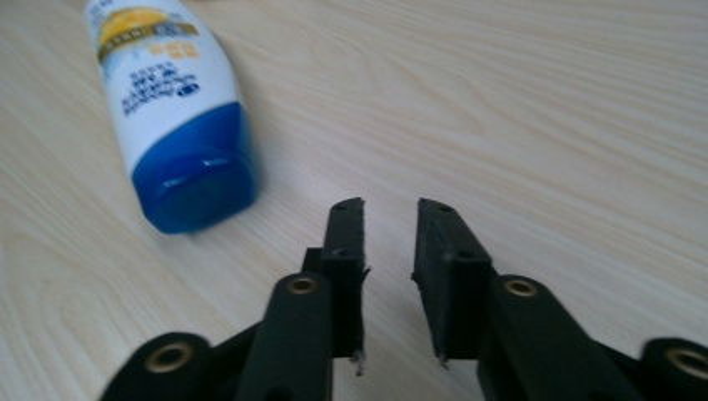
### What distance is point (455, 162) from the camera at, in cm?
16.0 centimetres.

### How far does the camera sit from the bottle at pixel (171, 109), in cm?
14.5 centimetres.

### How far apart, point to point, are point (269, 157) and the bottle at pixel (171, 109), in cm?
4.6 centimetres.

